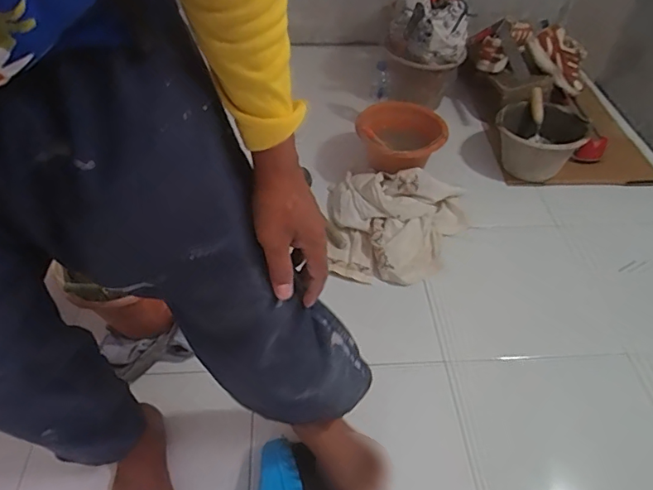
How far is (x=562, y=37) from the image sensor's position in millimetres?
1599

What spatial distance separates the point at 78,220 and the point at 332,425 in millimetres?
549

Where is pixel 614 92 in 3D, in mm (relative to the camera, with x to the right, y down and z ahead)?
(1073, -569, 1847)

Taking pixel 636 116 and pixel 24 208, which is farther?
pixel 636 116

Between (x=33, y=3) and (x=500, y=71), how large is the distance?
168.7 centimetres

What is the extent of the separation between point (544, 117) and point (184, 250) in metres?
1.40

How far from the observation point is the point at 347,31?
7.021 ft

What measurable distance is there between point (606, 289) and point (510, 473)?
1.23 meters

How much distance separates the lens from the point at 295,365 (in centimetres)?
59.4

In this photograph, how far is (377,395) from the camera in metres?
1.09

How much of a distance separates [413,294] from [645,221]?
2.709 feet

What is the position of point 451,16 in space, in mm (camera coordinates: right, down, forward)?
(402, -733, 1594)

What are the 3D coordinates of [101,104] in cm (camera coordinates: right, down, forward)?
(-18.1, -11.3, 39.8)

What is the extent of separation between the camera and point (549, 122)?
153.8 centimetres

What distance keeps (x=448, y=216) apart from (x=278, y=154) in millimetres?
1004

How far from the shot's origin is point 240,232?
479 mm

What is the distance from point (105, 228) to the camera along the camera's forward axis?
0.47m

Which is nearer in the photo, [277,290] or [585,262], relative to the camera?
[277,290]

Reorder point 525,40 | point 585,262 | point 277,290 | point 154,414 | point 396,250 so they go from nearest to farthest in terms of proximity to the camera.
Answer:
point 277,290 < point 154,414 < point 396,250 < point 585,262 < point 525,40

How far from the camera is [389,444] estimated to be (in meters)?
1.03

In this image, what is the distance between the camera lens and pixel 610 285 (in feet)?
4.55

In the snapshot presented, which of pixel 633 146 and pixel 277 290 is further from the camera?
pixel 633 146

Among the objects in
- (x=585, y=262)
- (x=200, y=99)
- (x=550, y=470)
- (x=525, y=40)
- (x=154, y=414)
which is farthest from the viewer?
(x=550, y=470)
